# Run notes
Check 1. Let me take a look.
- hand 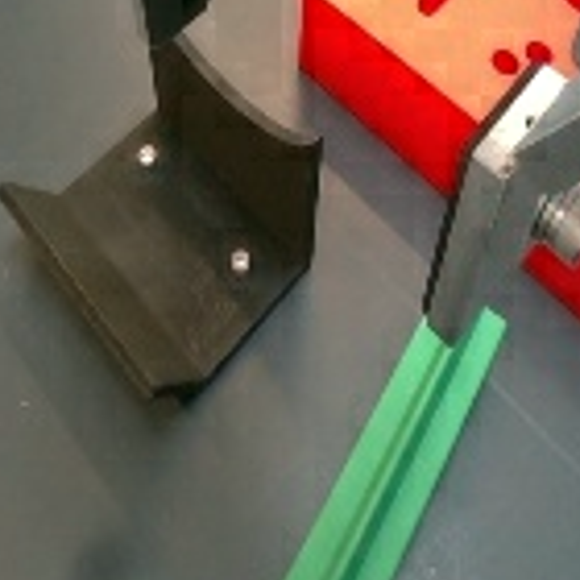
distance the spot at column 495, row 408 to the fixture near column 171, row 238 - 17 centimeters.
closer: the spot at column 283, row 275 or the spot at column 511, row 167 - The spot at column 511, row 167.
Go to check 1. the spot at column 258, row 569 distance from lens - 28 centimeters.
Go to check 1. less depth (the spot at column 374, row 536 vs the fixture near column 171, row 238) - The spot at column 374, row 536.
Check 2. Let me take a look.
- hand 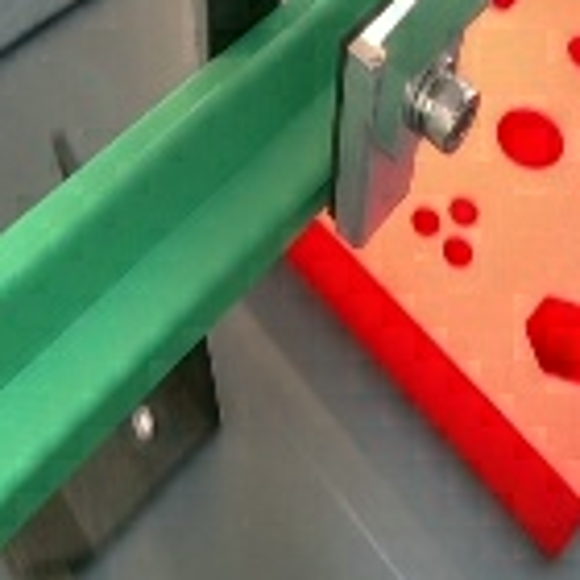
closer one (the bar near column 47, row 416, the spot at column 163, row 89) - The bar near column 47, row 416.
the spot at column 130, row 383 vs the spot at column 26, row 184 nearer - The spot at column 130, row 383.
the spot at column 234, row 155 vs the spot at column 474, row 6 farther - The spot at column 234, row 155.
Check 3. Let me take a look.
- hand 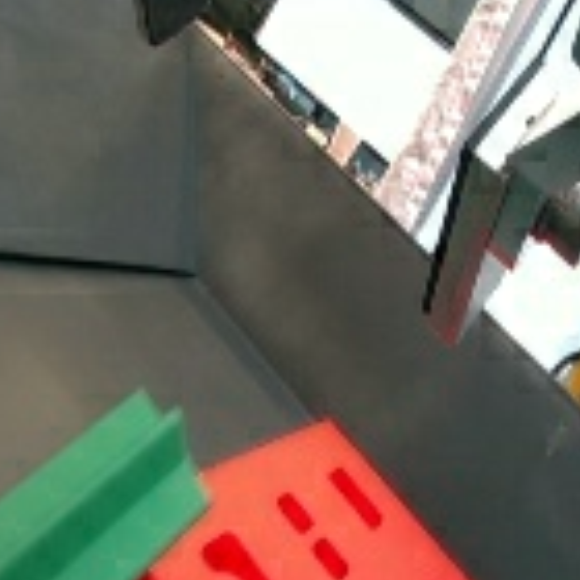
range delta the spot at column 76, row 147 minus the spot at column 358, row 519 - 11 centimeters.
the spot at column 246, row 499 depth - 31 centimeters.
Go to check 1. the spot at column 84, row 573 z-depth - 27 centimeters.
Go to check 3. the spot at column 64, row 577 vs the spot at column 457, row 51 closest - The spot at column 64, row 577.
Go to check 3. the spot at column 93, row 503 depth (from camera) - 16 centimeters.
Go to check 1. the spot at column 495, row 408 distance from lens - 31 centimeters.
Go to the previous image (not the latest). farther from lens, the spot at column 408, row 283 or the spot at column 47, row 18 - The spot at column 47, row 18.
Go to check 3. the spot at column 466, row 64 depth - 60 centimeters.
